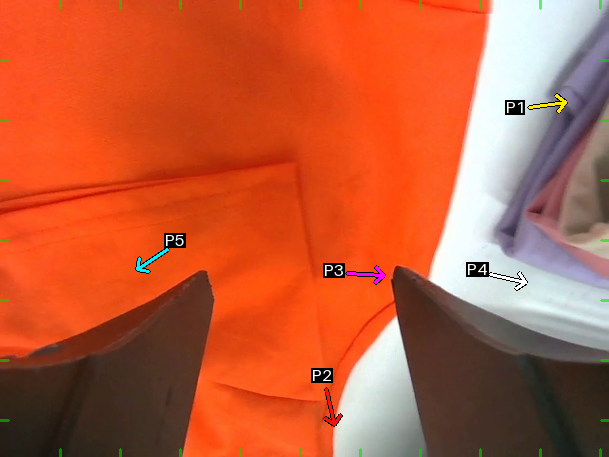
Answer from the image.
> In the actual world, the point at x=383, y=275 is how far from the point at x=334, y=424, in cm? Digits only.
11.8
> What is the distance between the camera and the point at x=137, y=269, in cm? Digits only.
19.1
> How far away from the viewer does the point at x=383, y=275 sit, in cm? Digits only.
22.7
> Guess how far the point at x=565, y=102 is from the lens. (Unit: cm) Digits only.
19.8
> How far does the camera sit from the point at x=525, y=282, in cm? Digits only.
25.8
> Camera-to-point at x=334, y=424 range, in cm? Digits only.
26.0
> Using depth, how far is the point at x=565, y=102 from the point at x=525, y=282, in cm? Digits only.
12.2
